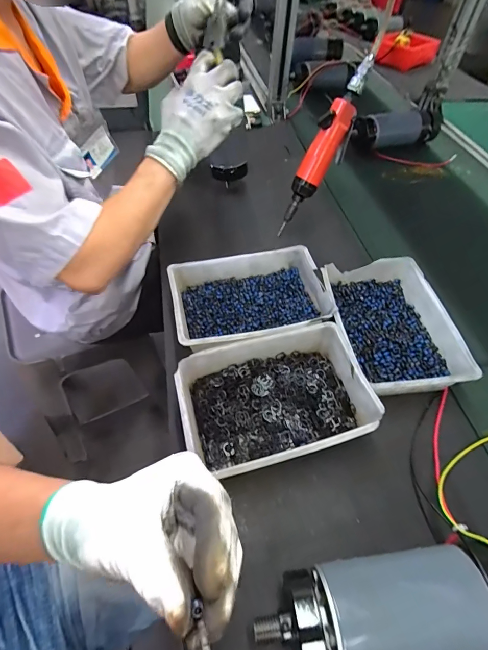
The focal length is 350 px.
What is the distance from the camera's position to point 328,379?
1.412 ft

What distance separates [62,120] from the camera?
56.3 cm

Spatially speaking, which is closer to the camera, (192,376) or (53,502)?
(53,502)

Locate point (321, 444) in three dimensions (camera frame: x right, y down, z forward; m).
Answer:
(0.075, 0.117, 0.343)

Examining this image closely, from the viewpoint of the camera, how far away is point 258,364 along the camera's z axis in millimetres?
429

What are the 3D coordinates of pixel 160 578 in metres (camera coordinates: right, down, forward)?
(-0.043, 0.131, 0.182)

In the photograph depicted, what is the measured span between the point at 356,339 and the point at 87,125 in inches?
22.64

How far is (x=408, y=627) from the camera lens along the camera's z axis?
25.9cm

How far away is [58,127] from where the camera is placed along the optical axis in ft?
1.674

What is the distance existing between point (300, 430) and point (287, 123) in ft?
2.732

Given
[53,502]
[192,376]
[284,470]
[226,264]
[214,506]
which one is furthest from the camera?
[226,264]

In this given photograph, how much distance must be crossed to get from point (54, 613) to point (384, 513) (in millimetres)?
386

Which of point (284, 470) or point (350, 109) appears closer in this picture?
point (284, 470)

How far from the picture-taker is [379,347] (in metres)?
0.472

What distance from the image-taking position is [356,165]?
87.2 cm

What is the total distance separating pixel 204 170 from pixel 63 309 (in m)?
0.381

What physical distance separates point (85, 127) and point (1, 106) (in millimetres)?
242

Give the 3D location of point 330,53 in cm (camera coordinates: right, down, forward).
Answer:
(29.6, -93.3, 121.1)

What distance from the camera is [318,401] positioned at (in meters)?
0.409

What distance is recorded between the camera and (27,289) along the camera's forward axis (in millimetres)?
639

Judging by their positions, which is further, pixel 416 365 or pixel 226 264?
pixel 226 264

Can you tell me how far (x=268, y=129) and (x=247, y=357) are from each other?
732mm

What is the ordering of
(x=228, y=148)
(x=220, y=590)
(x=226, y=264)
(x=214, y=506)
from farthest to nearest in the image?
(x=228, y=148) → (x=226, y=264) → (x=214, y=506) → (x=220, y=590)
